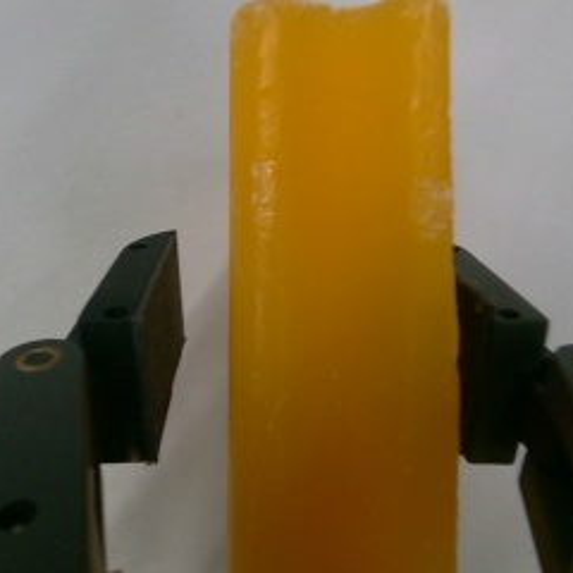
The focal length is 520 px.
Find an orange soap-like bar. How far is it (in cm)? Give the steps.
Position in the image: (344, 378)
Edges: (232, 286), (452, 286)
Apparent size = 452 - 232 = 220 px
Physical size ≈ 3.2 cm
Distance from the camera = focal length · physical size / apparent size = 520 · 3.2 / 220 = 7.6 cm
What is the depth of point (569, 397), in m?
0.068
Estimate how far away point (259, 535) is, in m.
0.075
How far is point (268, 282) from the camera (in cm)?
7.3
